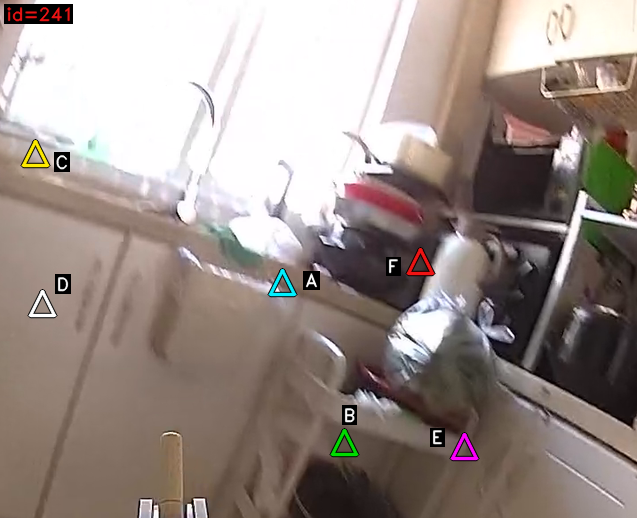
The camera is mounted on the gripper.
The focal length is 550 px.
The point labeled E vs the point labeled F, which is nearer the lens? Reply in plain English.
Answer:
The point labeled E is nearer.
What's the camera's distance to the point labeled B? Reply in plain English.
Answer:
About 116 centimeters.
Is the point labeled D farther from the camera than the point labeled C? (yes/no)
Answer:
no
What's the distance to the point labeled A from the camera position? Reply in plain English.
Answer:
It's about 112 centimeters away.
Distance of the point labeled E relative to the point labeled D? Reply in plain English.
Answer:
Roughly 87 centimeters in a straight line.
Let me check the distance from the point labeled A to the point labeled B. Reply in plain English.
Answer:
That's roughly 38 centimeters.
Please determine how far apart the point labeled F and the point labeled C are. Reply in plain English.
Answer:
~114 centimeters
